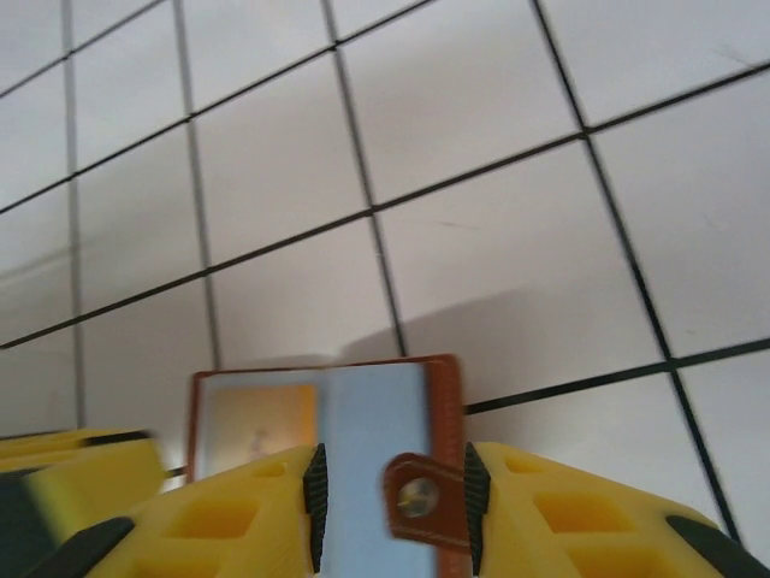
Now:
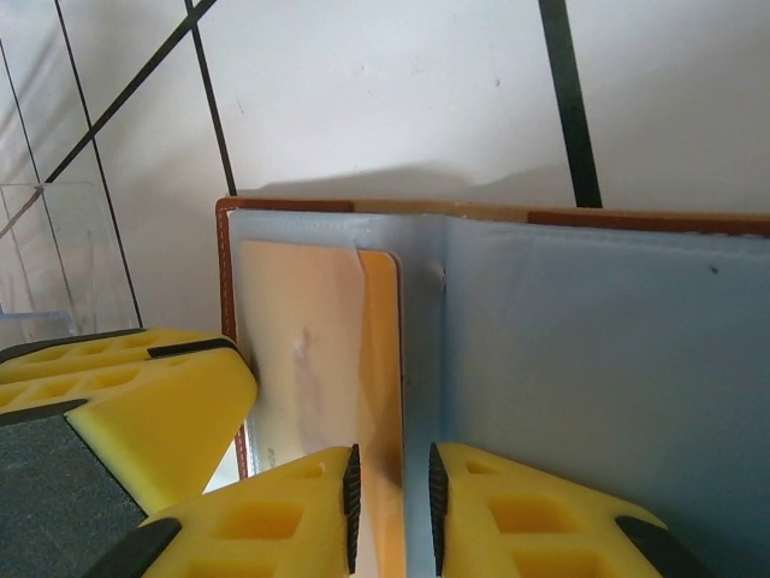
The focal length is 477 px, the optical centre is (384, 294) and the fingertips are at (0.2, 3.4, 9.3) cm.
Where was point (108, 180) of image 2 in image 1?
[84, 354]
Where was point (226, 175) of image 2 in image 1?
[214, 360]
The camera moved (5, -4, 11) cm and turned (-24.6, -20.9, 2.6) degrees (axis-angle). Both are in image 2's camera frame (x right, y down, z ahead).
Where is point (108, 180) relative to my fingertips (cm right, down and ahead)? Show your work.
In image 1: (84, 354)
Lens distortion: small
With the camera's turn undone = (84, 354) rotated by (24.6, 20.9, -2.6) degrees = (283, 157)
Disparity in x = 283 - 108 = 175 px
Pixels from centre = 283 - 384 = -101 px
Depth = (focal length * move right - pixels from centre * move ahead) / disparity = (477 * 5 - (-101) * 11) / 175 = (2385 - (-1111)) / 175 = 3496 / 175 = 20.0 cm
Right of the camera = (x - centre x) * depth / focal length = (108 - 384) * 20.0 / 477 = -11.6 cm
Down from the camera = (y - centre y) * depth / focal length = (180 - 294) * 20.0 / 477 = -4.8 cm
Offset = (right, down, depth) - fingertips = (-11.6, -4.8, 20.0) - (0.2, 3.4, 9.3) = (-11.8, -8.2, 10.7) cm
Would the fingertips close on that exact spot? no
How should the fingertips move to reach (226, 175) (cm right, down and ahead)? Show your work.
In image 1: (214, 360)
Lens distortion: small
With the camera's turn undone = (214, 360) rotated by (24.6, 20.9, -2.6) degrees = (393, 154)
Disparity in x = 393 - 226 = 167 px
Pixels from centre = 393 - 384 = 9 px
Depth = (focal length * move right - pixels from centre * move ahead) / disparity = (477 * 5 - 9 * 11) / 167 = (2385 - 99) / 167 = 2286 / 167 = 13.7 cm
Right of the camera = (x - centre x) * depth / focal length = (226 - 384) * 13.7 / 477 = -4.5 cm
Down from the camera = (y - centre y) * depth / focal length = (175 - 294) * 13.7 / 477 = -3.4 cm
Offset = (right, down, depth) - fingertips = (-4.5, -3.4, 13.7) - (0.2, 3.4, 9.3) = (-4.7, -6.8, 4.4) cm
Would the fingertips close on that exact spot? no
